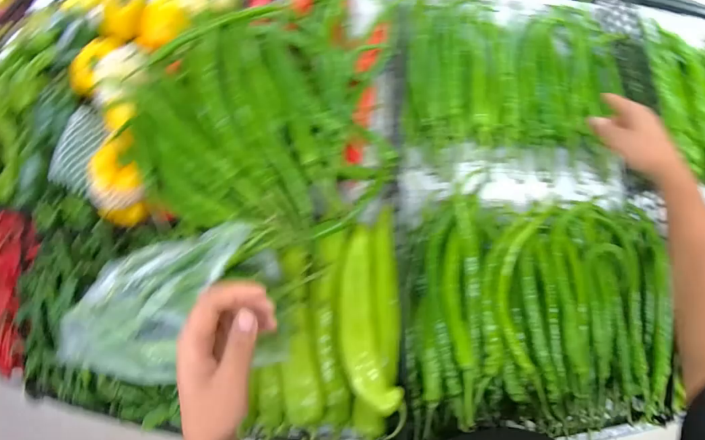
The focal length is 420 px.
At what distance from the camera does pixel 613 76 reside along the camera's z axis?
582mm

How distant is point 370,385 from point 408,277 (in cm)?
15.6

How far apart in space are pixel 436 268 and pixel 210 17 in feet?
1.500

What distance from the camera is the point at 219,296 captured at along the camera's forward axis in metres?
0.293

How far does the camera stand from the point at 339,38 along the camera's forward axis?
563 mm

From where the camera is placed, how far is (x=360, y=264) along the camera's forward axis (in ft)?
1.653

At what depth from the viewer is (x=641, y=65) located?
1.754 feet

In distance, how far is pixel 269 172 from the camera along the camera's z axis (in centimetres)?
46.8

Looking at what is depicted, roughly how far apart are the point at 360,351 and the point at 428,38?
481 millimetres

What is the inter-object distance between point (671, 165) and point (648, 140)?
0.152ft

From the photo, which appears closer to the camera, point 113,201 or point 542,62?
point 113,201

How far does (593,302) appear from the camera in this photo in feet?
1.429

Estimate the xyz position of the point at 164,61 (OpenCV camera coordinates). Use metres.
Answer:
(-0.283, -0.222, 0.529)

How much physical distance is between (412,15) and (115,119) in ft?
1.727

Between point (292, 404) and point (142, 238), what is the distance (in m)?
0.313

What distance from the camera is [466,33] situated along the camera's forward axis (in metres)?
0.613

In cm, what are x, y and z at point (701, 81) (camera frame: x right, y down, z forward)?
(52.7, -22.3, 44.7)

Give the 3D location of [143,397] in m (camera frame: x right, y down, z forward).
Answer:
(-0.305, 0.239, 0.490)

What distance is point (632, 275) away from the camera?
1.441 feet

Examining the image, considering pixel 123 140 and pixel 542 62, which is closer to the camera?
pixel 123 140
